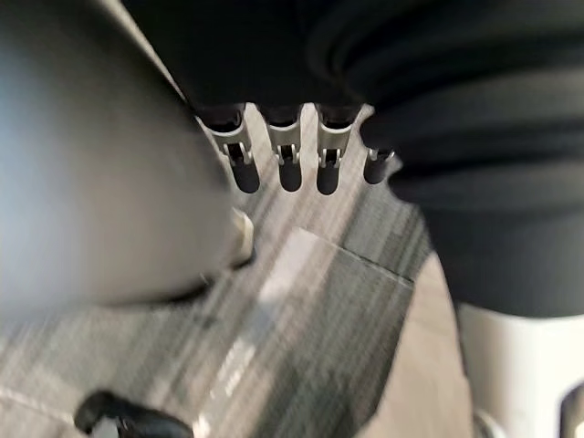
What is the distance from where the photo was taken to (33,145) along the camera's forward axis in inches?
2.98

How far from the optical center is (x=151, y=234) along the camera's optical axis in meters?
0.127

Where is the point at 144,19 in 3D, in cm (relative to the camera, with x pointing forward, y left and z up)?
(6.0, 3.4, 4.5)

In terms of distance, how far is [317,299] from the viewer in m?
0.519

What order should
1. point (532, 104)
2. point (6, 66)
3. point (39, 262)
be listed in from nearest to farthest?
point (532, 104) < point (6, 66) < point (39, 262)

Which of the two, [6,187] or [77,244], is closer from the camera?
[6,187]

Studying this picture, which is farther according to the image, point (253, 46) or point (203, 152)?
point (203, 152)

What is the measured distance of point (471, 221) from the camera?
5.7 cm

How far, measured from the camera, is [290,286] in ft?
1.699

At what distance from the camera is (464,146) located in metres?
0.051

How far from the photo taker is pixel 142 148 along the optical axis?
102mm

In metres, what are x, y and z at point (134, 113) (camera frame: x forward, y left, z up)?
(0.093, 0.056, 0.038)

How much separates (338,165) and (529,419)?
0.127m

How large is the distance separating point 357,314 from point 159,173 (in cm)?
47.7

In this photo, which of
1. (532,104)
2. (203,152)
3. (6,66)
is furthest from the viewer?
(203,152)

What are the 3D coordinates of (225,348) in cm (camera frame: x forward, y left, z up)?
(49.8, 13.3, -21.7)

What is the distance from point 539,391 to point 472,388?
1.6 centimetres

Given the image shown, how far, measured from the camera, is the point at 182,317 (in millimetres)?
499

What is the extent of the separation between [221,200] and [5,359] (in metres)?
0.602

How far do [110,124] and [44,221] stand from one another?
3.7 cm

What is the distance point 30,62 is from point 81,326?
0.561 metres

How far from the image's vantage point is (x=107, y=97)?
84mm

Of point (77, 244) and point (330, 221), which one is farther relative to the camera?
point (330, 221)
